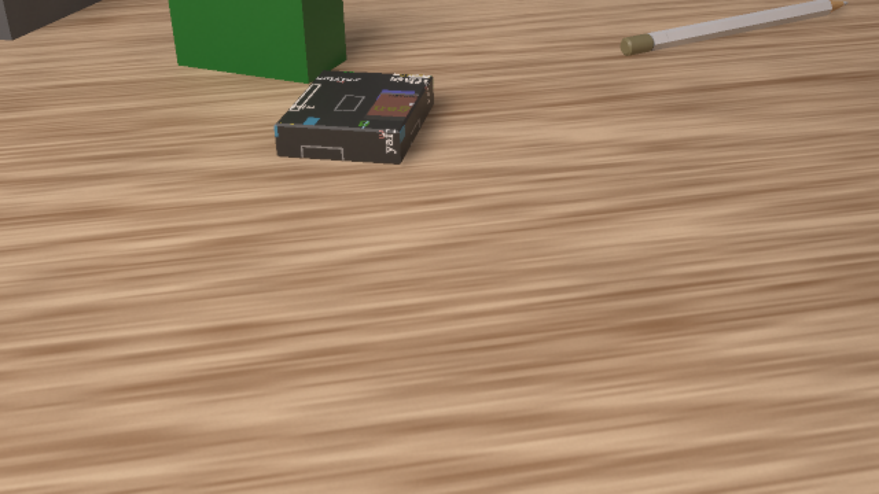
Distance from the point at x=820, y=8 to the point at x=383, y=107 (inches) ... 9.7 inches
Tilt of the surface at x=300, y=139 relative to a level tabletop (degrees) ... 90 deg
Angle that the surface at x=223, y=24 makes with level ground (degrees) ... 90 deg
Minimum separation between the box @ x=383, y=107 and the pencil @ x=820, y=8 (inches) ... 3.9 inches
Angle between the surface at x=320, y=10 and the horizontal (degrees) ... 90 deg
